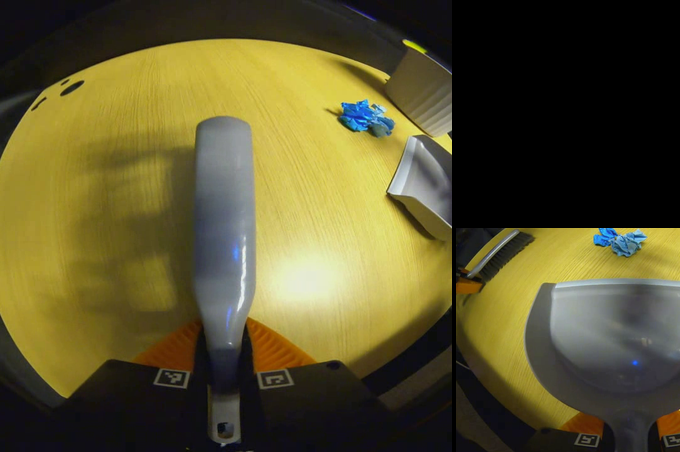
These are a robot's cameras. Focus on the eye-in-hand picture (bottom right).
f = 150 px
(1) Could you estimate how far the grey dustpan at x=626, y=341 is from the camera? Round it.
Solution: Around 14 centimetres.
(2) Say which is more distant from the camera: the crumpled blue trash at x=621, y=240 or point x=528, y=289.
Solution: Point x=528, y=289.
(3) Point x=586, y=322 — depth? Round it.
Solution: Around 15 centimetres.
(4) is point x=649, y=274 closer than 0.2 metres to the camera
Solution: Yes.
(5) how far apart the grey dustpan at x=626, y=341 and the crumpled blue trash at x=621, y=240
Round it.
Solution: Around 15 centimetres.
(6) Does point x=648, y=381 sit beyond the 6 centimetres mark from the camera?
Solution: Yes.
